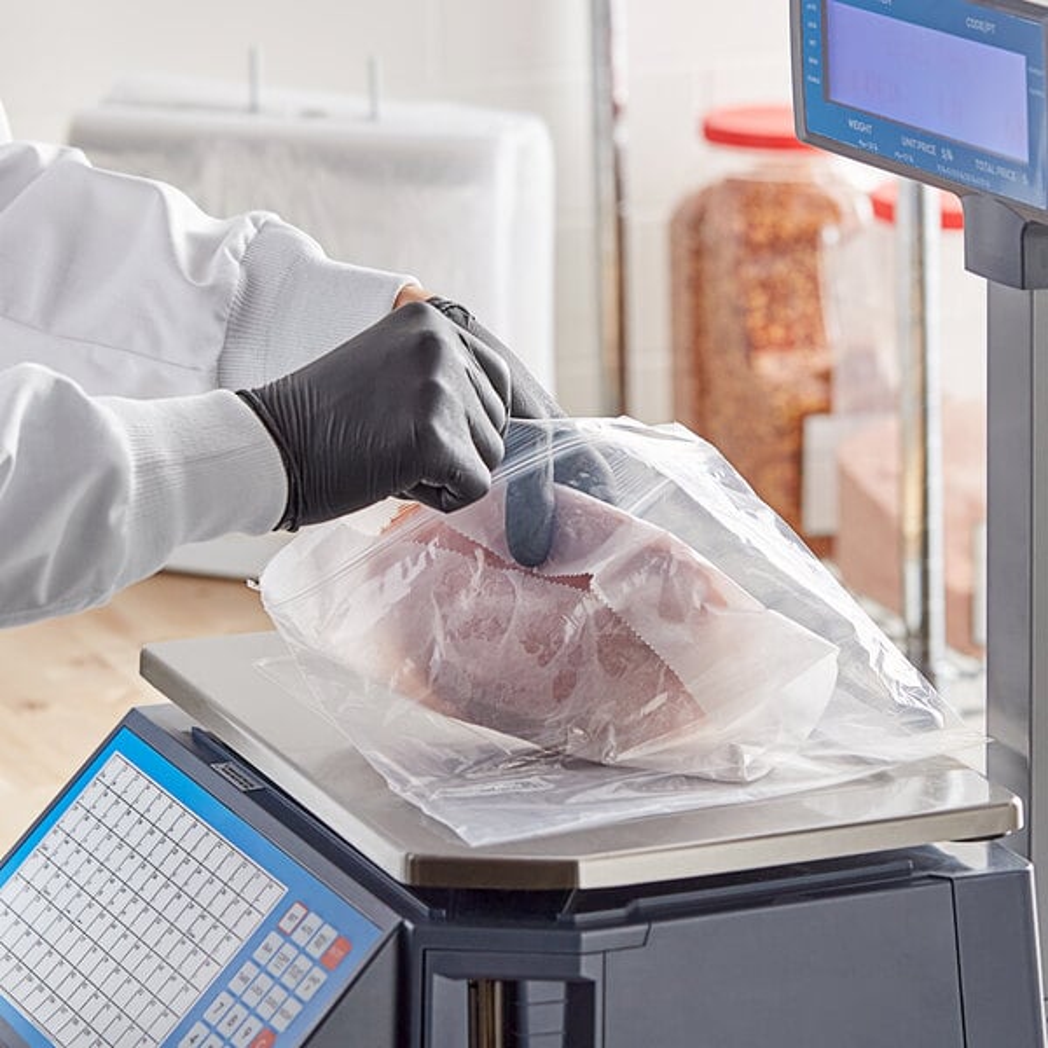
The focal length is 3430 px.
Which is nearer to the camera, would you say: the raw meat in bag seen at (586, 641) or the spot at pixel (98, 313)? Answer: The raw meat in bag seen at (586, 641) is closer.
Depth reading at the stainless steel weighing platform seen at (561, 856)? Answer: 4.0 ft.
Which one is deeper in the image, the spot at pixel (240, 365) or the clear plastic deli bag seen at (598, 645)? Answer: Probably the spot at pixel (240, 365).
how far is the raw meat in bag seen at (586, 641) from the black nitrile glove seen at (537, 442) in real life Answer: The distance is about 0.3 ft.
At what distance from the camera does the black nitrile glove seen at (537, 442) appear? Answer: Approximately 4.4 ft.
Report the depth value at the spot at pixel (940, 145). Answer: Looks like 4.2 ft.
